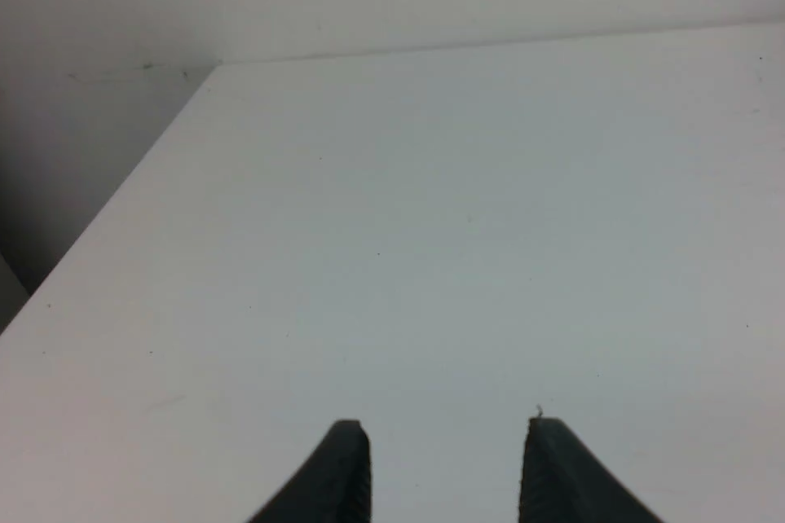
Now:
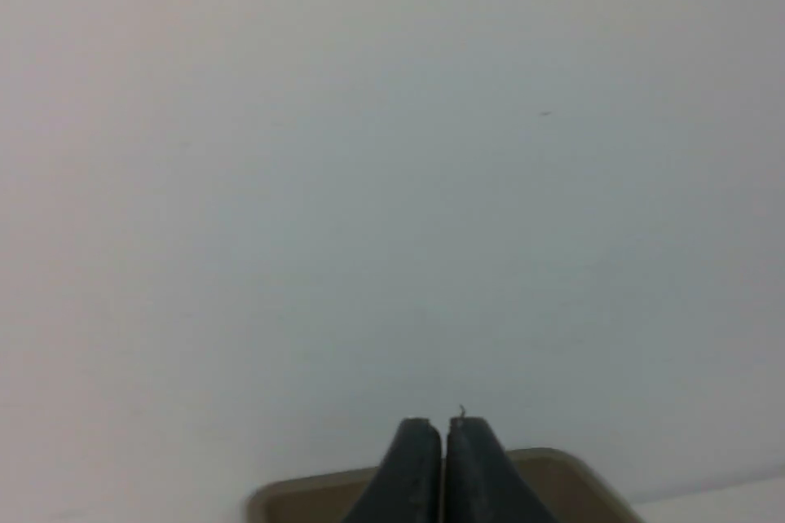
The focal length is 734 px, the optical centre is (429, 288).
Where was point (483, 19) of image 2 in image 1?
out of view
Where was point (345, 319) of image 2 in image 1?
out of view
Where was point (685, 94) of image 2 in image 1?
out of view
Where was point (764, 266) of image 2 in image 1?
out of view
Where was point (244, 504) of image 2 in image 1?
out of view
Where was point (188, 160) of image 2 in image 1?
out of view
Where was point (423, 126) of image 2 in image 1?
out of view
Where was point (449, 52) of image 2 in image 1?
out of view
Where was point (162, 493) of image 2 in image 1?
out of view
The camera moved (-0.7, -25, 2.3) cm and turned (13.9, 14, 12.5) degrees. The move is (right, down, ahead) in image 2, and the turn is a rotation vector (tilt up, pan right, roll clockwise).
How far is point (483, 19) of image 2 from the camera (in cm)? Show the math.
Match in image 1: out of view, so can't triangulate
Estimated depth: about 38.0 cm
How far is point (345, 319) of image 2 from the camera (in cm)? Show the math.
Match in image 1: out of view, so can't triangulate
Estimated depth: about 45.9 cm
